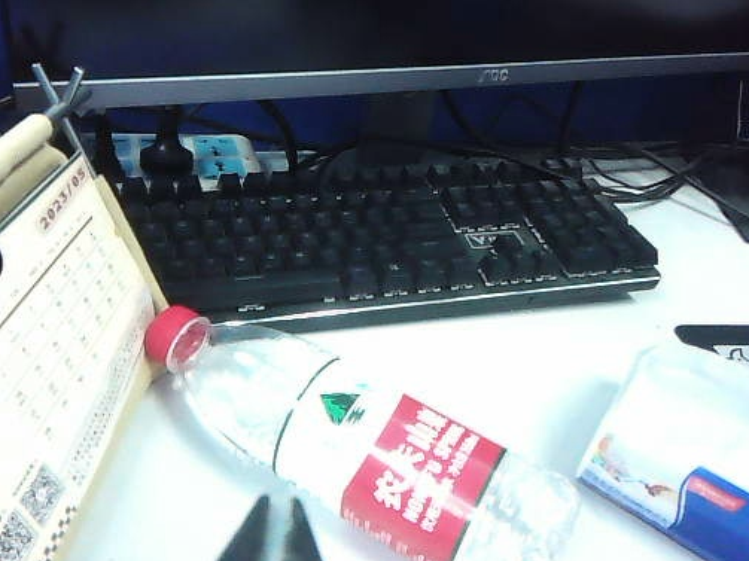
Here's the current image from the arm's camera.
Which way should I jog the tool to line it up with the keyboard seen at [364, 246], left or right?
right
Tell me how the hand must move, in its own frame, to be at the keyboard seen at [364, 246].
1.9 cm right; 14.8 cm down; 33.4 cm forward
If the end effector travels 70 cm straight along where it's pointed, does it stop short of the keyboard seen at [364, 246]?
no
